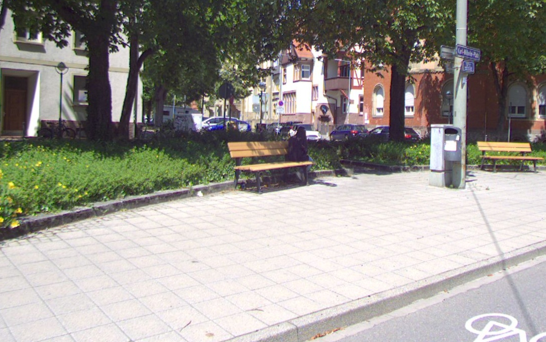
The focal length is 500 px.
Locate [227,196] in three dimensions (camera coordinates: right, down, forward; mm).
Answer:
(-738, 387, 8176)

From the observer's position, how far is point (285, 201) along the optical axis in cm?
801

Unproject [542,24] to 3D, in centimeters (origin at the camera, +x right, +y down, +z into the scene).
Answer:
(850, -445, 1561)

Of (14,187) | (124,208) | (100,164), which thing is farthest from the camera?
(100,164)

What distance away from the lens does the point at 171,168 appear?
8.37m

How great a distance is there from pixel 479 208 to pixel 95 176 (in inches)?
240

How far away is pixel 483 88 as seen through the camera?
117 feet

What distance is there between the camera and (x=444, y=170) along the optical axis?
1103 cm

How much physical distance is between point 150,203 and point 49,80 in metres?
22.1

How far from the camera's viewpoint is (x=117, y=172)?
23.6 ft

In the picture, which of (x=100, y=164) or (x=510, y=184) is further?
(x=510, y=184)

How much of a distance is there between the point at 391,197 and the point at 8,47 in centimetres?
2285

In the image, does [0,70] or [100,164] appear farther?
[0,70]

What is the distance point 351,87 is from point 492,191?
148 ft

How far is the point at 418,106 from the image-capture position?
3669cm

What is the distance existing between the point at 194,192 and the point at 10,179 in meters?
2.90

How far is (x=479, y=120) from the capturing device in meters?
35.8

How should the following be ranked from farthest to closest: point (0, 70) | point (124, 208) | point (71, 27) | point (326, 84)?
point (326, 84), point (0, 70), point (71, 27), point (124, 208)

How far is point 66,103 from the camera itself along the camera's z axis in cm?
2694

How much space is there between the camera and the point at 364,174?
1223cm

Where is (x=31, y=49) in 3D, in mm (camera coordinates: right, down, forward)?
(-12560, -6053, 25415)

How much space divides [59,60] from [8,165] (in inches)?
881
